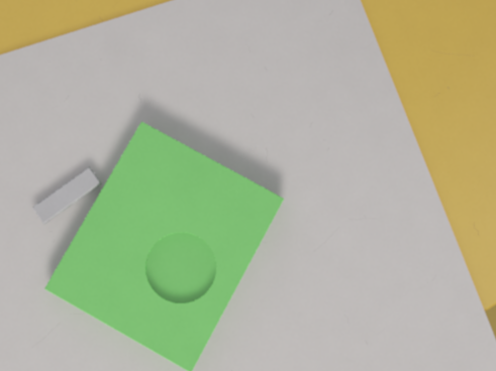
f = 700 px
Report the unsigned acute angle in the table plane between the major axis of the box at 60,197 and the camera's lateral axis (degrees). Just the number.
37
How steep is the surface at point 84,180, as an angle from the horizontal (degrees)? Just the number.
0
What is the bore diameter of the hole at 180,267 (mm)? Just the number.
53
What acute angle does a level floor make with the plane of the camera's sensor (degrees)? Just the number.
9
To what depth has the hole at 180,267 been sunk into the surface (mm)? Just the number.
4
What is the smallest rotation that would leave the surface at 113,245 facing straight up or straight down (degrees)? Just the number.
0
